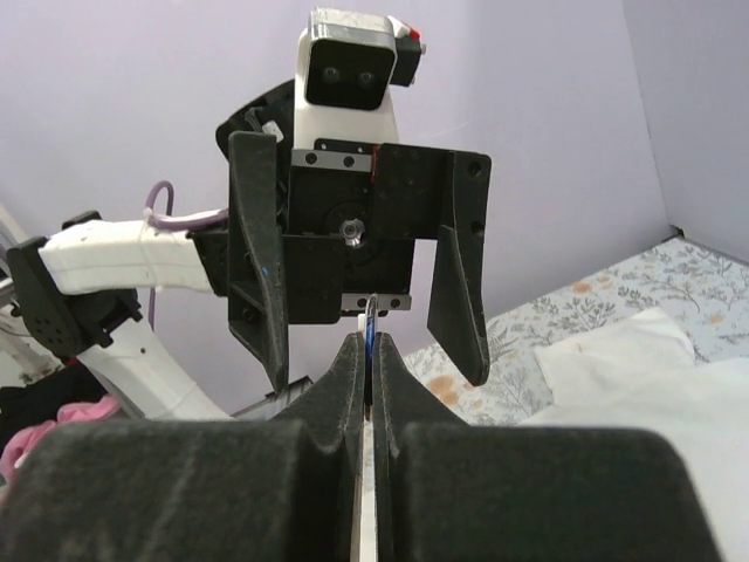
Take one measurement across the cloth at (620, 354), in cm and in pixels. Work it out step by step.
Physical span ≈ 18.5 cm
Edge pixels: (546, 381), (683, 333)
Apparent span = √((683 - 546)² + (381 - 333)²) = 145 px
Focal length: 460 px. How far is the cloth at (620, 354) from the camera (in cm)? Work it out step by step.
Depth = focal length · physical span / apparent span = 460 · 18.5 / 145 = 58.7 cm
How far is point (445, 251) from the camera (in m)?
0.238
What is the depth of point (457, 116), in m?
0.746
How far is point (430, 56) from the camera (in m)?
0.709
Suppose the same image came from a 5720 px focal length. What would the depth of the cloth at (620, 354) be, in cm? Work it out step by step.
Depth = focal length · physical span / apparent span = 5720 · 18.5 / 145 = 729.8 cm
